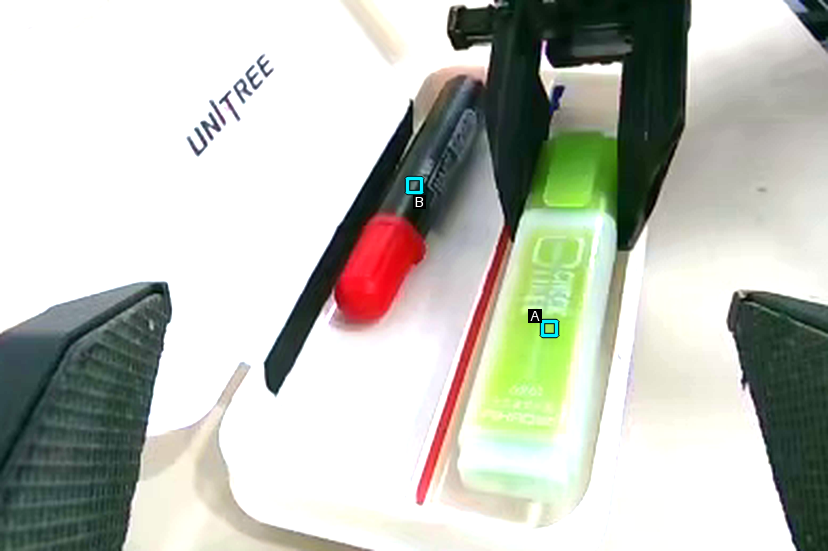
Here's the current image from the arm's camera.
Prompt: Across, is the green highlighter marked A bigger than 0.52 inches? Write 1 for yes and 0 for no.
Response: 1

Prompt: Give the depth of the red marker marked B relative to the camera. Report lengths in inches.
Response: 10.0 inches

